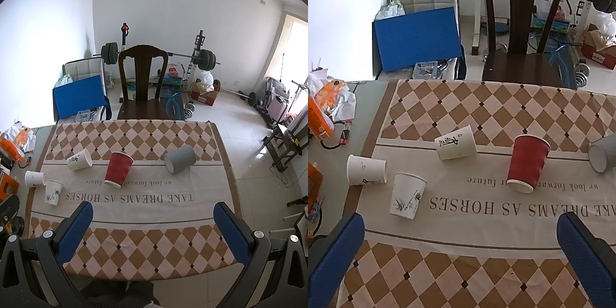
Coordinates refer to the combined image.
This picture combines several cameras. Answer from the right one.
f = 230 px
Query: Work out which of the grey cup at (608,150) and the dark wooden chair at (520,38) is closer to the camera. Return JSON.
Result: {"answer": "grey cup"}
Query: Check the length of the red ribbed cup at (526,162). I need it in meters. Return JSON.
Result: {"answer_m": 0.123}
